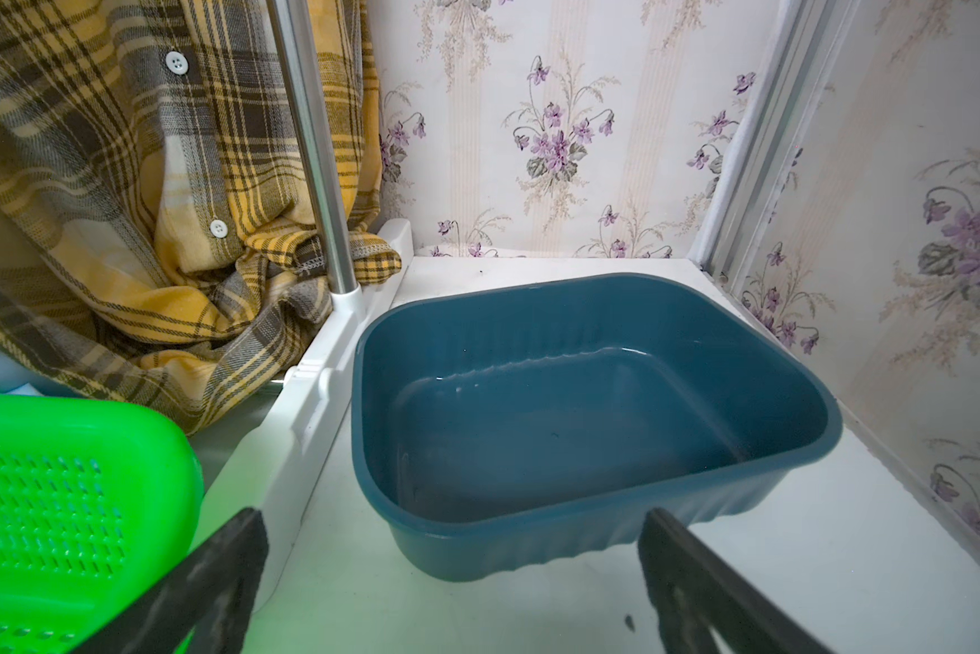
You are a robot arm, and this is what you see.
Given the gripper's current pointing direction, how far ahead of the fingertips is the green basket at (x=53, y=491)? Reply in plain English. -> Measured along the approach axis, the fingertips are short of the green basket at (x=53, y=491) by 4.8 cm.
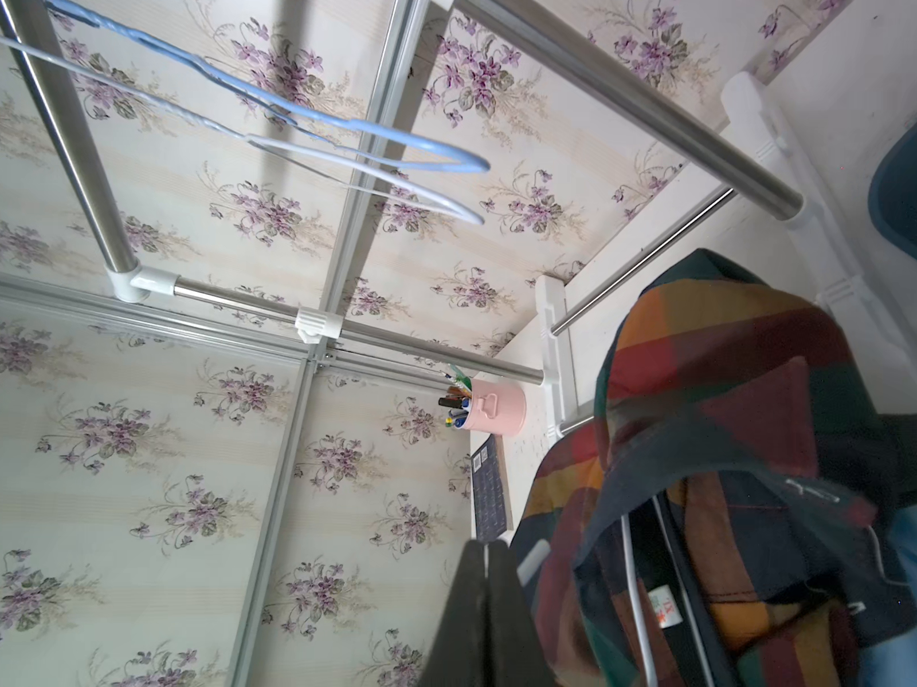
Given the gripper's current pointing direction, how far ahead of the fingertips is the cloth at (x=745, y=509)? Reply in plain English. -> Measured along the approach axis, the fingertips are short of the cloth at (x=745, y=509) by 9.5 cm.
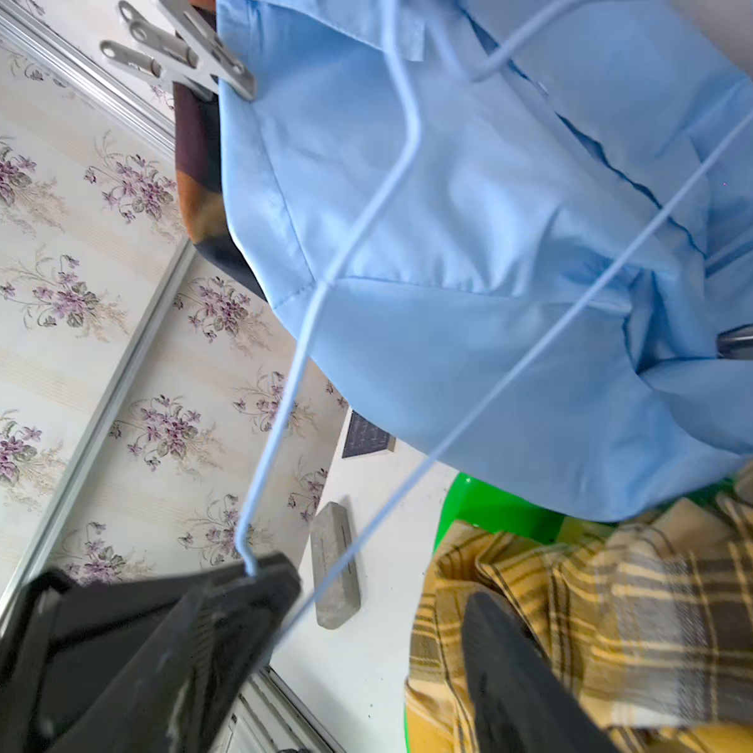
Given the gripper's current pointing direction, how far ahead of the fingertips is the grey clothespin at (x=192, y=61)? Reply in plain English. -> Measured along the approach axis, the fingertips are short of the grey clothespin at (x=192, y=61) by 16.9 cm.
